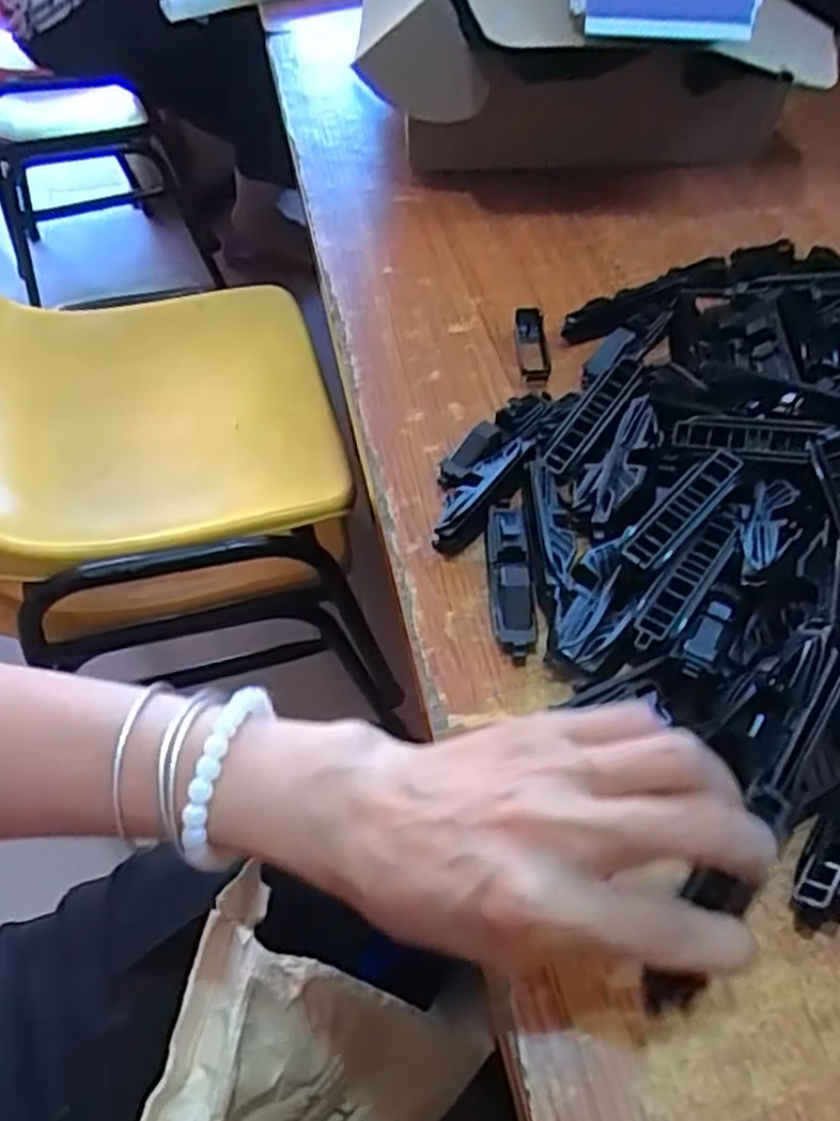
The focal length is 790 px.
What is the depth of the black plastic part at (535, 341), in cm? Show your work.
Opposite edges: (524, 307), (537, 383)
Physical span ≈ 4.5 cm
Span in pixels = √((537 − 524)² + (383 − 307)²) = 77 px
Distance = focal length × physical span ÷ span in pixels = 790 × 4.5 ÷ 77 = 46.2 cm
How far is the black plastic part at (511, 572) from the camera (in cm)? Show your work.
Opposite edges: (503, 503), (517, 663)
Physical span ≈ 7.2 cm
Span in pixels = √((517 − 503)² + (663 − 503)²) = 161 px
Distance = focal length × physical span ÷ span in pixels = 790 × 7.2 ÷ 161 = 35.3 cm
